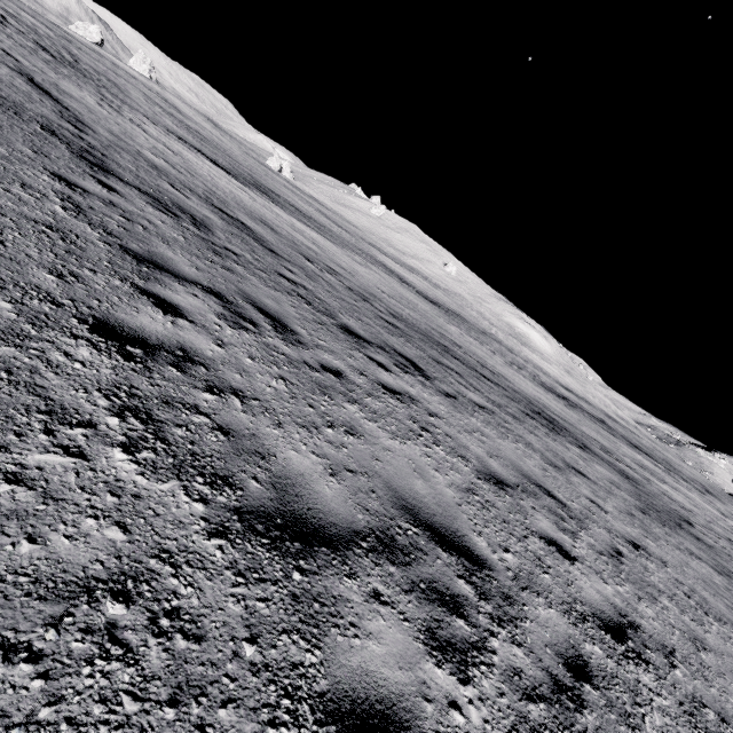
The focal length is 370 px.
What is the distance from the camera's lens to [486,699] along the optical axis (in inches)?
91.0

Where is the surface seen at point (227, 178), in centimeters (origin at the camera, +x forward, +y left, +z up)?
(1964, 746, 1010)

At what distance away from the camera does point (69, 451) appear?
201 centimetres

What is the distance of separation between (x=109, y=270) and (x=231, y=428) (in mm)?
2471

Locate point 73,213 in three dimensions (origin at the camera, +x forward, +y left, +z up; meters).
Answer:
(4.63, 3.70, 1.93)

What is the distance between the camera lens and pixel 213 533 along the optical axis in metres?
2.13

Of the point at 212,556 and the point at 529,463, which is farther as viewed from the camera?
the point at 529,463

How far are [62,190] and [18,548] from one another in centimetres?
545

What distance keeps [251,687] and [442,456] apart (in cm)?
396

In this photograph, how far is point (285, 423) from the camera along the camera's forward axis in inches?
140

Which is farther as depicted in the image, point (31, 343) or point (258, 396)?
point (258, 396)

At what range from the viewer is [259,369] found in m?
4.16

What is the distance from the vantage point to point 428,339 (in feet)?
45.7

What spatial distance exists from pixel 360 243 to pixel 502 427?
41.0 metres

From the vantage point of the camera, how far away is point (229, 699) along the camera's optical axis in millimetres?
1538

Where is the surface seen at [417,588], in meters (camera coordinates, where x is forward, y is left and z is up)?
(2.77, -0.39, -1.68)

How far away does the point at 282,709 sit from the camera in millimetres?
1619

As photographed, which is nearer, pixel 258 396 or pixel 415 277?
pixel 258 396

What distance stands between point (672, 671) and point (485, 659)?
3.17 m

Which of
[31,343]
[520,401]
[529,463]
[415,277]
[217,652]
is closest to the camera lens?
[217,652]

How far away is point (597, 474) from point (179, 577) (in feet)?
40.9

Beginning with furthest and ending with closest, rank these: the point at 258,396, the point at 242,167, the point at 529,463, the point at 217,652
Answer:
the point at 242,167
the point at 529,463
the point at 258,396
the point at 217,652

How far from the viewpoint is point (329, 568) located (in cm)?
242
